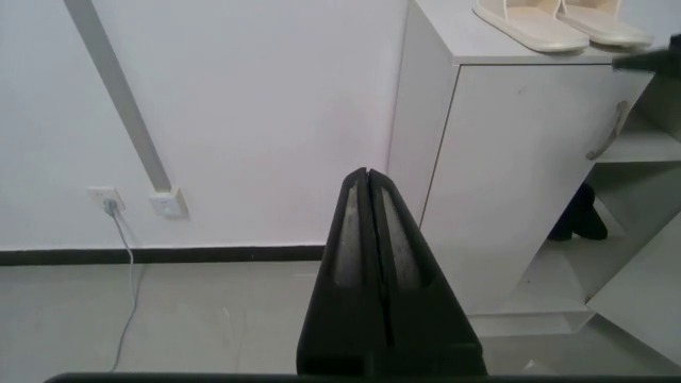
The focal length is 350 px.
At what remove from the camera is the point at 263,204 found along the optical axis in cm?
98.3

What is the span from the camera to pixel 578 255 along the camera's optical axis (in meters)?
0.92

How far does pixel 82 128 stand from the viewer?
79.9 cm

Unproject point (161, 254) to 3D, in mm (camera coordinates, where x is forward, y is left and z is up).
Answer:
(1088, 546, -186)

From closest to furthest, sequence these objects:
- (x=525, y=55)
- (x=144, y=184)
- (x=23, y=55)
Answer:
(x=525, y=55)
(x=23, y=55)
(x=144, y=184)

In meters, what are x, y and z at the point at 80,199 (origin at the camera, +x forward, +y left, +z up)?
(0.938, 0.691, -0.011)

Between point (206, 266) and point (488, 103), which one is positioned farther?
point (206, 266)

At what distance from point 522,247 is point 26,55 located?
1.07 m

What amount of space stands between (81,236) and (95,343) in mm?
310

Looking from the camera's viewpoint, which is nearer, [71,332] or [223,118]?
[223,118]

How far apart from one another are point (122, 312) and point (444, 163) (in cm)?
100.7

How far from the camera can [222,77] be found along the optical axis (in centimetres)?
73.8

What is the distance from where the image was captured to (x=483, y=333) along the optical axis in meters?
1.01

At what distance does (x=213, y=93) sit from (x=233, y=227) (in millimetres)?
424

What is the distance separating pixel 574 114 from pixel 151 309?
1129mm

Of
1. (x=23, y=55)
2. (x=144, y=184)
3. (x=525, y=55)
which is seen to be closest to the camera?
(x=525, y=55)

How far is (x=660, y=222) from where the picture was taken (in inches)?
27.61

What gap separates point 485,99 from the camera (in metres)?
0.47

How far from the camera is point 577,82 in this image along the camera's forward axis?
1.512 feet

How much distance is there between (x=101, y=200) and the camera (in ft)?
3.09

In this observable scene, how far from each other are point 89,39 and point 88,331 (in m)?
0.79

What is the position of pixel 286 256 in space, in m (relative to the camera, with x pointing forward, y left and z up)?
(1.126, 0.158, -0.199)

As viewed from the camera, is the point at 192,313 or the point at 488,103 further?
the point at 192,313
